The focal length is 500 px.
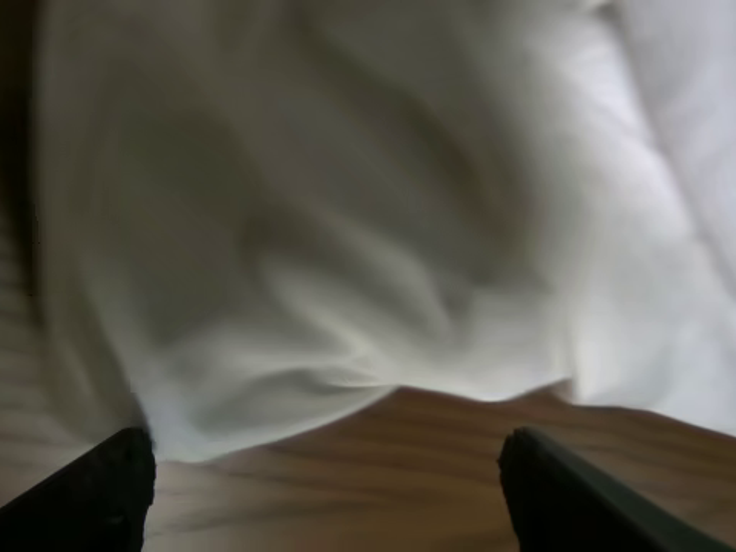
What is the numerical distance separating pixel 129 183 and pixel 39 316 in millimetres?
35

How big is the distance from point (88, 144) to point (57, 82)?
12 mm

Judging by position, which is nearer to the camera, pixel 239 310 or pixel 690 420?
pixel 239 310

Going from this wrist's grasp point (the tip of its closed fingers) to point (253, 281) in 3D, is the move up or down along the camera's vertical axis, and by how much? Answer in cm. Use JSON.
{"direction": "up", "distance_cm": 3.3}

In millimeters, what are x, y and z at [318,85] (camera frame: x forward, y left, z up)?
(106, 11, 41)

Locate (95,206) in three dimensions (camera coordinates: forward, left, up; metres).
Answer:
(0.098, 0.056, 0.014)

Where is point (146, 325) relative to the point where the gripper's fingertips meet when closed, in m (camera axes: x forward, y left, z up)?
(0.013, 0.042, 0.023)

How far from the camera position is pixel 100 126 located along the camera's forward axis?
9.3cm

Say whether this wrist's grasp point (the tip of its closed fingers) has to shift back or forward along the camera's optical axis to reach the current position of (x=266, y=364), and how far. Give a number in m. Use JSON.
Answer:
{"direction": "forward", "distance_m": 0.023}

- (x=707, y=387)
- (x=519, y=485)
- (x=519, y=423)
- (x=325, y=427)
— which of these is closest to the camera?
(x=519, y=485)

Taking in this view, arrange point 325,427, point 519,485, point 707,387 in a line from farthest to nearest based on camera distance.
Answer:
point 707,387 → point 325,427 → point 519,485

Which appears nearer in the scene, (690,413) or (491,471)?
(491,471)

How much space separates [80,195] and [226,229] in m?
0.03

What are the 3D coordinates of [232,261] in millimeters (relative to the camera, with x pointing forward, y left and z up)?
(110, 31, 3)

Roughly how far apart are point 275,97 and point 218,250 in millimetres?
35

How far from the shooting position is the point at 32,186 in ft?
0.31

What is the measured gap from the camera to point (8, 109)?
0.09m

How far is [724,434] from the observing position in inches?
9.19

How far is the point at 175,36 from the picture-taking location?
92mm

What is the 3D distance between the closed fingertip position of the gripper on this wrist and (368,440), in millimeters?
58

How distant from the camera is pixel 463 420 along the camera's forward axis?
164 millimetres

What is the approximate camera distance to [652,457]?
21.6cm

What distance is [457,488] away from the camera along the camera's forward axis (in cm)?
17.3

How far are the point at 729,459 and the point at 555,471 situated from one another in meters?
0.22

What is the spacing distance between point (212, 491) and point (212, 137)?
0.10 metres

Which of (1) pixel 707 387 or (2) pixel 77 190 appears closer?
(2) pixel 77 190

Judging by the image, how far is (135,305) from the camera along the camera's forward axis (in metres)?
0.11
